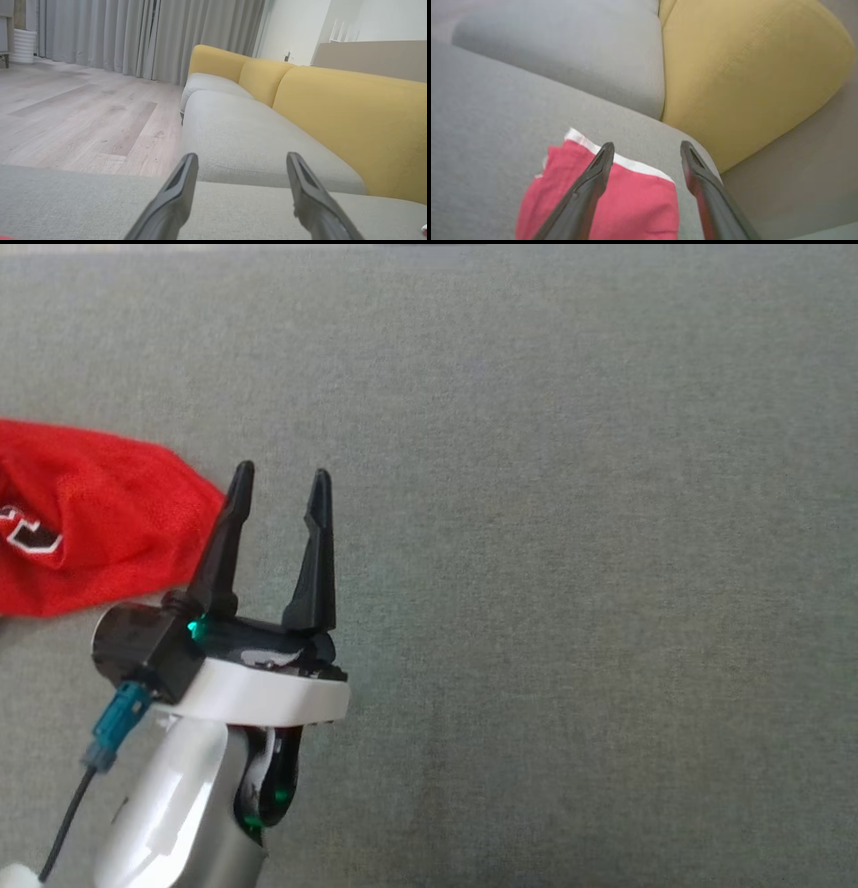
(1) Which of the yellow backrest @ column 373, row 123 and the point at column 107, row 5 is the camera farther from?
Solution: The point at column 107, row 5
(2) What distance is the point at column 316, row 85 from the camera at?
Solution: Roughly 1.137 meters
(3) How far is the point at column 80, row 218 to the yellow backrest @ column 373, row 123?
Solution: Roughly 0.851 meters
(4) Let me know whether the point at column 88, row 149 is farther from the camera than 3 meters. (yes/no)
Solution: No
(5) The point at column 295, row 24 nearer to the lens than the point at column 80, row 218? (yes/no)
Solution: No
